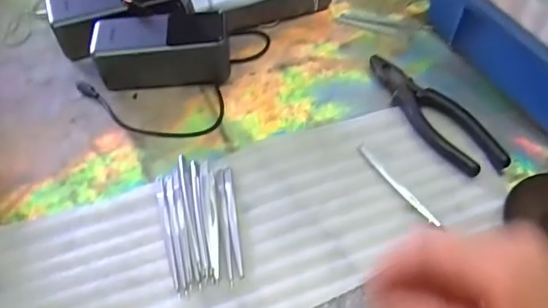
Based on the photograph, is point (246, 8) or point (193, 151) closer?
point (193, 151)

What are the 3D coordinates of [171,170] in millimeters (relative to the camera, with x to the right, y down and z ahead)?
(-92, 15, 441)

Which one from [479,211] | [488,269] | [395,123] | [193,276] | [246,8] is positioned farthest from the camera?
[246,8]

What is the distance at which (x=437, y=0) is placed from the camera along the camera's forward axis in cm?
52.2

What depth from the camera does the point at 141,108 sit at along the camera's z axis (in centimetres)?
49.2

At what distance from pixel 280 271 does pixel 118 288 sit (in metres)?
0.128

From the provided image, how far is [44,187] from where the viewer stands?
1.445 ft

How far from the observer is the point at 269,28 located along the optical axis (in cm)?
56.0

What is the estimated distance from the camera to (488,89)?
0.505 meters

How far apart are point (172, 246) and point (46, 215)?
0.118 metres

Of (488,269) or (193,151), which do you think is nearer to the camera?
(488,269)

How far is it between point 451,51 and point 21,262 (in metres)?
0.462

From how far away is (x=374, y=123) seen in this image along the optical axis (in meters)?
0.472

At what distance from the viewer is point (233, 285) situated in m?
0.384

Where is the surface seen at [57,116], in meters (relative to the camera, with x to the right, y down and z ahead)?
(-0.216, -0.038, 0.489)

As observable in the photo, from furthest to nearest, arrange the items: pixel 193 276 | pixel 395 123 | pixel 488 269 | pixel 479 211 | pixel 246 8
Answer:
1. pixel 246 8
2. pixel 395 123
3. pixel 479 211
4. pixel 193 276
5. pixel 488 269

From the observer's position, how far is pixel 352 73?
51.5 centimetres

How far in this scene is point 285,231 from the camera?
1.353 feet

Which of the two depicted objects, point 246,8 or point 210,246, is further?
point 246,8

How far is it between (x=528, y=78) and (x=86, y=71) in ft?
1.431

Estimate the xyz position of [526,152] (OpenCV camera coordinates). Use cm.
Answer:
(23.6, -0.1, 45.9)

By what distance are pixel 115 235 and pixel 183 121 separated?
5.03 inches

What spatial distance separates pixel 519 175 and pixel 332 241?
18.6cm
